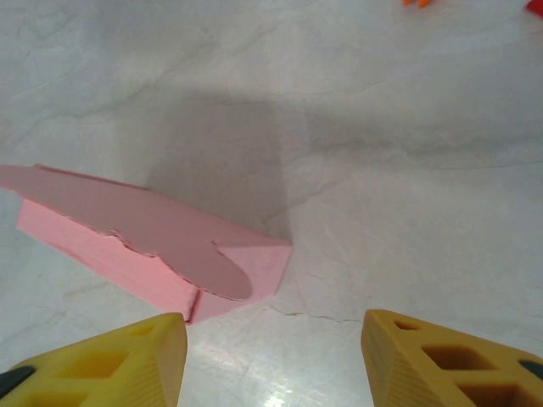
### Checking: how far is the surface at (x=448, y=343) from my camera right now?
7.0 centimetres.

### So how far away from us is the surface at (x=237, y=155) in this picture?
27.2 centimetres.

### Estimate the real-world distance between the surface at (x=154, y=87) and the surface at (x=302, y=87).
14.9 centimetres.

